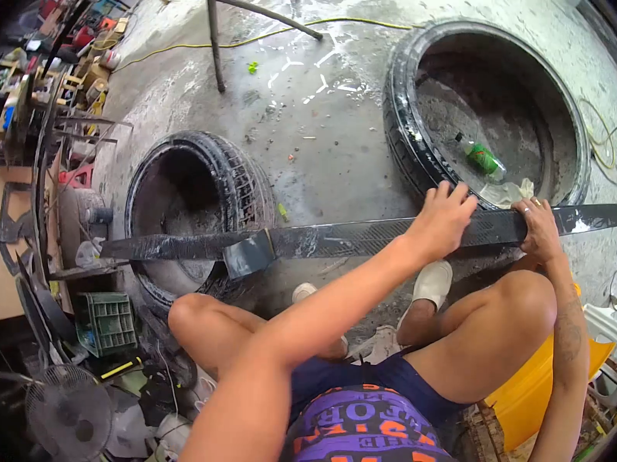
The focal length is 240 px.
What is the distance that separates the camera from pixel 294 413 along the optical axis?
0.389m

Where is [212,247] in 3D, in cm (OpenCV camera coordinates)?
(-22.0, 3.8, 51.1)

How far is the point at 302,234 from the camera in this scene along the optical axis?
0.448 m

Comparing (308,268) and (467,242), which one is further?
(308,268)

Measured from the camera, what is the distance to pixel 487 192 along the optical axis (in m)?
0.571

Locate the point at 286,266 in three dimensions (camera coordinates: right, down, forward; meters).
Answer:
(-0.073, 0.114, 0.762)

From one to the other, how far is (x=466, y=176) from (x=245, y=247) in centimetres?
65.3

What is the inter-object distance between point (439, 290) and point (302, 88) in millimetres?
799

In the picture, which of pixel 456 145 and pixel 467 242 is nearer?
pixel 467 242

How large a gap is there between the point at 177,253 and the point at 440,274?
71.2 centimetres

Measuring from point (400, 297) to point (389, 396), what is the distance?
1.238 feet

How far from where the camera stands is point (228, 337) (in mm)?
389

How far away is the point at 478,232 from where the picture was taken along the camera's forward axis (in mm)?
345

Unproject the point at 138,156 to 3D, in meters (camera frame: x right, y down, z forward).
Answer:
(-0.924, -0.399, 0.995)

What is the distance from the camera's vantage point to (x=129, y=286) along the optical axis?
1098mm

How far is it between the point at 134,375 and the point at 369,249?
1472 mm

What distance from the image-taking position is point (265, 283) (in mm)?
787

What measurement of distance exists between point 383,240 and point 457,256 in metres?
0.371

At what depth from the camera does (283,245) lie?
459 mm

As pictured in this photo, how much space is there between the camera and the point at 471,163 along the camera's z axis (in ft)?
1.888
